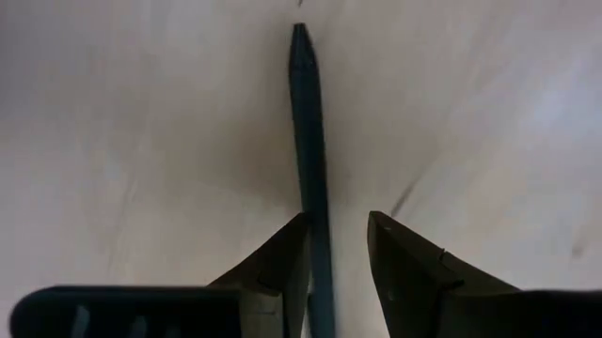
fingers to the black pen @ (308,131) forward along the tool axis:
0.8 cm.
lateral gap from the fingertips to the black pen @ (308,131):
0.8 cm to the left.
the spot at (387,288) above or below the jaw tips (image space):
Below.
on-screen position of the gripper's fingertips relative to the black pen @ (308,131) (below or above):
Below.
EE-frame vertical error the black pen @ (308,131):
3.2 cm up.
